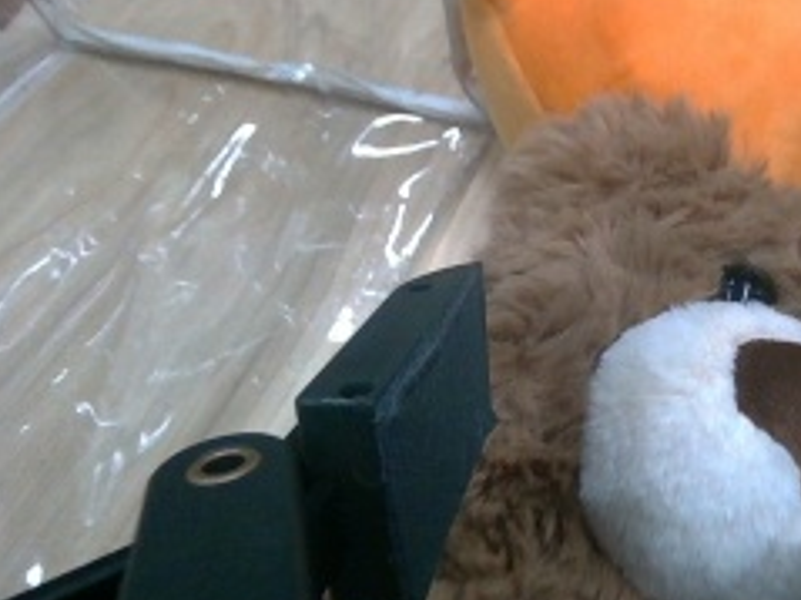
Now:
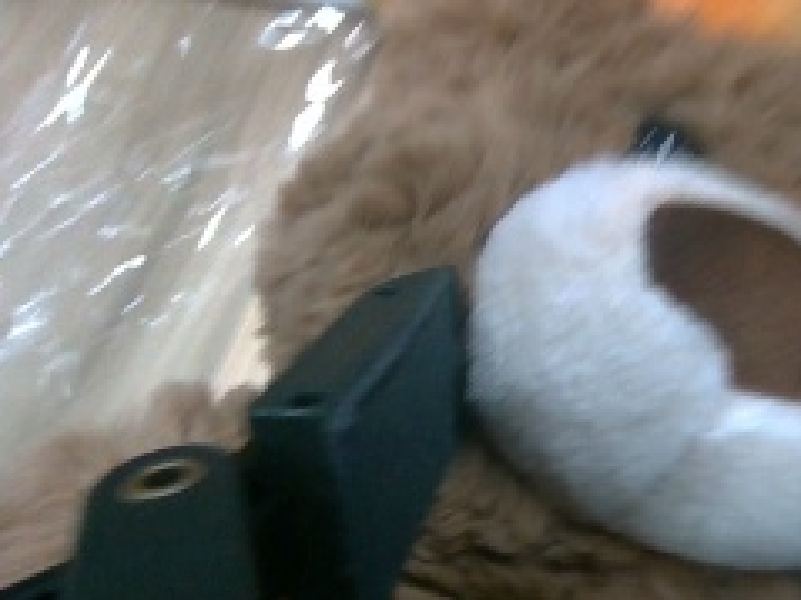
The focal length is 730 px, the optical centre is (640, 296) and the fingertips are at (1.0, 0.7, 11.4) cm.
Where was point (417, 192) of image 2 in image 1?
[536, 319]
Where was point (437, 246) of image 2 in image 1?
[555, 364]
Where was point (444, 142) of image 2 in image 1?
[561, 280]
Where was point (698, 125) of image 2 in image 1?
[775, 271]
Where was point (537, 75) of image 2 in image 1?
[639, 223]
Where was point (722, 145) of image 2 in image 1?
[794, 290]
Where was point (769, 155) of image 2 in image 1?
out of view
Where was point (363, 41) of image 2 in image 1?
[468, 148]
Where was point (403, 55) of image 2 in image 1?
[522, 197]
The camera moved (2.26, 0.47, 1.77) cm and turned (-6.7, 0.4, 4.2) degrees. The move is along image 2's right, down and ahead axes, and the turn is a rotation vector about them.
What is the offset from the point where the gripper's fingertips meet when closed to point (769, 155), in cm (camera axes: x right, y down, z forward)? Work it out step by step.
Match in image 1: out of view, so can't triangulate
Depth ≈ 12.8 cm
Right of the camera = (x − centre x) × depth / focal length = (769 − 640) × 12.8 / 730 = 2.3 cm
Down from the camera = (y − centre y) × depth / focal length = (155 − 296) × 12.8 / 730 = -2.5 cm
Offset = (right, down, depth) − fingertips = (2.3, -2.5, 12.8) − (1.0, 0.7, 11.4) = (1.3, -3.2, 1.4) cm
Between the fingers? no
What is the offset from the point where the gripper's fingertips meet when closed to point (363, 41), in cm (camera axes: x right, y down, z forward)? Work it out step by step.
Match in image 1: (468, 148)
Lens distortion: small
Corrected for the turn = (468, 148) rotated by (6.7, -0.4, -4.2) degrees = (443, 70)
Disparity in x = 443 − 363 = 80 px
Pixels from centre = 443 − 640 = -197 px
Depth = (focal length × move right − pixels from centre × move ahead) / disparity = (730 × 2.26 − (-197) × 1.77) / 80 = (1649.8 − (-348.69)) / 80 = 1998.49 / 80 = 25.0 cm
Right of the camera = (x − centre x) × depth / focal length = (363 − 640) × 25.0 / 730 = -9.5 cm
Down from the camera = (y − centre y) × depth / focal length = (41 − 296) × 25.0 / 730 = -8.7 cm
Offset = (right, down, depth) − fingertips = (-9.5, -8.7, 25.0) − (1.0, 0.7, 11.4) = (-10.5, -9.4, 13.6) cm
Between the fingers? no
